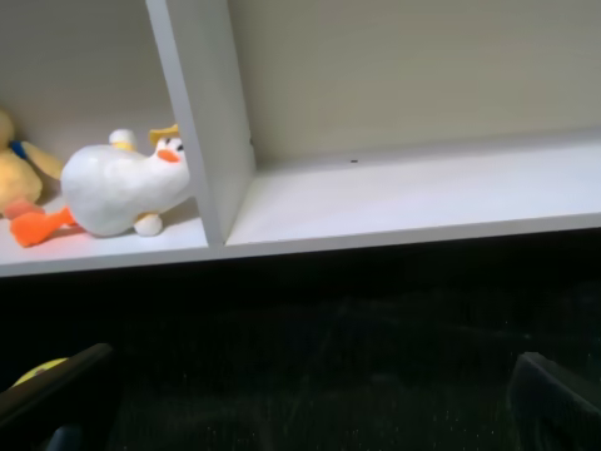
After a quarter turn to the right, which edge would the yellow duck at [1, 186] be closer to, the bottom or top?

top

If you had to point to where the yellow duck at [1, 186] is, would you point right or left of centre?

left

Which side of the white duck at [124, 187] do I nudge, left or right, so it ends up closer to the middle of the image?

left

